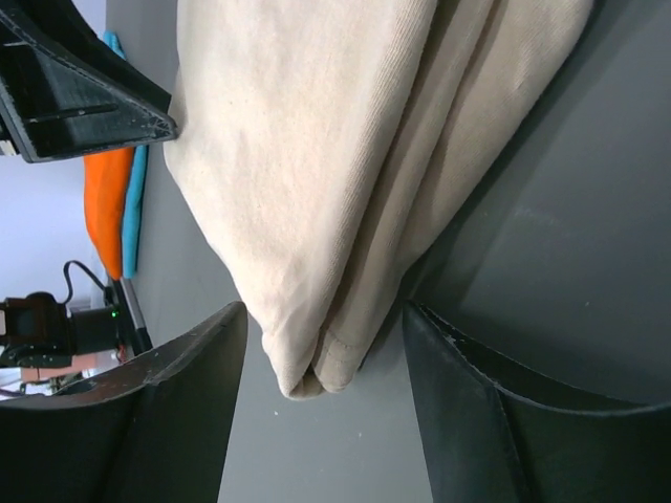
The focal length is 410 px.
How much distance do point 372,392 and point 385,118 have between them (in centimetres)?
11.4

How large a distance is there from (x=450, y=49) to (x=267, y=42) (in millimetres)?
93

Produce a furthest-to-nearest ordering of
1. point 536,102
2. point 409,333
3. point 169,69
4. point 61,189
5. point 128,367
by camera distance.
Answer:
1. point 61,189
2. point 169,69
3. point 409,333
4. point 536,102
5. point 128,367

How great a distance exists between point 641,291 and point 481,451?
5.5cm

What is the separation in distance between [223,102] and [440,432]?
175mm

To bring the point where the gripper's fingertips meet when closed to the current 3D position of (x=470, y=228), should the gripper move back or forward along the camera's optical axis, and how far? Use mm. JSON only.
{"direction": "back", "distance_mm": 20}

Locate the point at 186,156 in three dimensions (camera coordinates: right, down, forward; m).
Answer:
(-0.090, -0.059, 0.247)

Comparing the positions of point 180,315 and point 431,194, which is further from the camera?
point 180,315

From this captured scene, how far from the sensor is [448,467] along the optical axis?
9.6 centimetres

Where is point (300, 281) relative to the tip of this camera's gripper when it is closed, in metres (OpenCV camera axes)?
(-0.009, -0.010, 0.006)

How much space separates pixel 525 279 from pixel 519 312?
0.010 m

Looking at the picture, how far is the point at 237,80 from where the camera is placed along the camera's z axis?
188 mm

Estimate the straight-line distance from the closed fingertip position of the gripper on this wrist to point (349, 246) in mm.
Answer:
30

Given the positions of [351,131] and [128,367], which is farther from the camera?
[351,131]

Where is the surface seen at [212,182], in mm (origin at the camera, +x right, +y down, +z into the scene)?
(-65, -38, 217)

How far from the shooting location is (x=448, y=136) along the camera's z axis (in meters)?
0.113

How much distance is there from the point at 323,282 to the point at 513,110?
7.5cm

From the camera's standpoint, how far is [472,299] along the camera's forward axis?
131 mm

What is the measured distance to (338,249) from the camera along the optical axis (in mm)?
131

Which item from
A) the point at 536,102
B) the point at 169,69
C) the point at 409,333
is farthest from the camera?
the point at 169,69

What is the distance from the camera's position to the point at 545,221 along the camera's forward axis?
0.110 metres

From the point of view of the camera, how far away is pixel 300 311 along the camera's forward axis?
5.87 inches

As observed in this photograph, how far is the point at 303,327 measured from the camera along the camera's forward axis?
0.485ft

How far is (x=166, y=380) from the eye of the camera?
7.9 cm

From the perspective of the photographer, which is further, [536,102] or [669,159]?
[536,102]

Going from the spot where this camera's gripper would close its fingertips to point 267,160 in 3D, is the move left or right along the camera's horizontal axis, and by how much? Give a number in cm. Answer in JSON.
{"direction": "left", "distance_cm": 2.5}

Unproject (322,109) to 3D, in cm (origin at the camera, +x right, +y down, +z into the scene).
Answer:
(-0.4, -5.0, 14.0)
